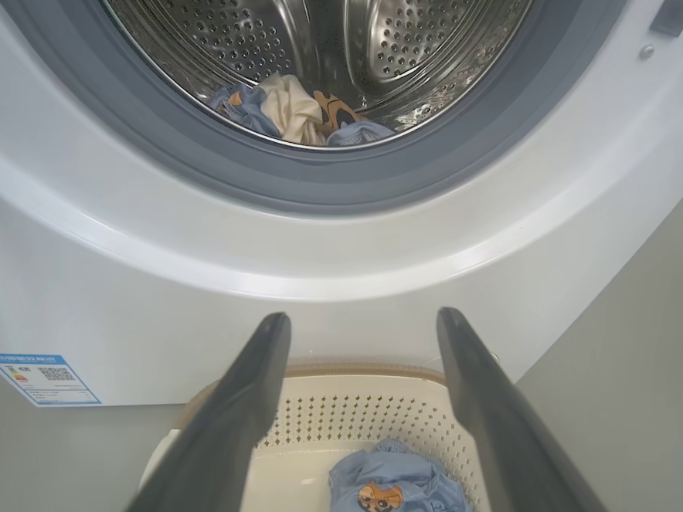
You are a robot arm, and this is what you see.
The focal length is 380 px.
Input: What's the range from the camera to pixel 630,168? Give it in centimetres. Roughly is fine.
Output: about 26 cm
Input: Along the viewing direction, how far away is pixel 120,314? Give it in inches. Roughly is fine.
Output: about 13 in
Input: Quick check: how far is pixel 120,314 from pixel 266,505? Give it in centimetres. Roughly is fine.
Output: about 26 cm
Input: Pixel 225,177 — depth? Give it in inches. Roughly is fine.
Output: about 10 in
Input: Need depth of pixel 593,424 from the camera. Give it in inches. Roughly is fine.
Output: about 19 in
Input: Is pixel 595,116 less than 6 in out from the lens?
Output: no
